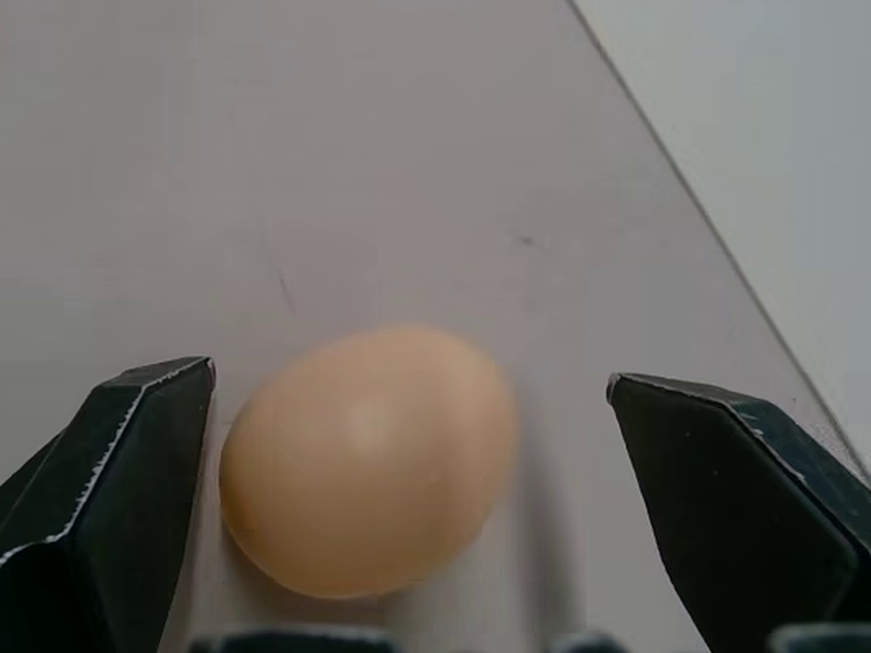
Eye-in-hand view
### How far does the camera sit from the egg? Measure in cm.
8.6

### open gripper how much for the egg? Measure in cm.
4.9

